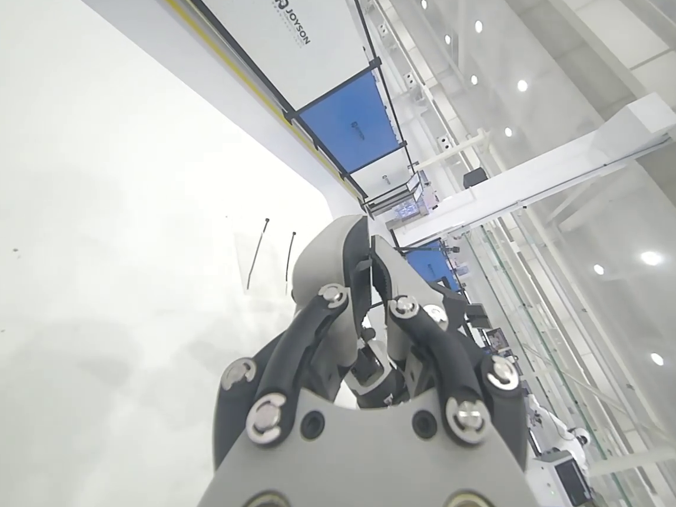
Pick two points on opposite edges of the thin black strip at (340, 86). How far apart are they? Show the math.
Physical size ≈ 80.0 cm
Opposite edges: (301, 113), (380, 60)
Apparent size = √((380 - 301)² + (113 - 60)²) = 95 px
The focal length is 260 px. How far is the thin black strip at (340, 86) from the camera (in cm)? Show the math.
Distance from the camera = focal length × physical size / apparent size = 260 × 80.0 / 95 = 218.9 cm
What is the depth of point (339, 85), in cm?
221.0
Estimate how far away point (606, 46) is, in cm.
229.6
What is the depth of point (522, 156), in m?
3.742
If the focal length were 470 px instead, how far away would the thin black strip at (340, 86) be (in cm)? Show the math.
Distance from the camera = focal length × physical size / apparent size = 470 × 80.0 / 95 = 395.8 cm
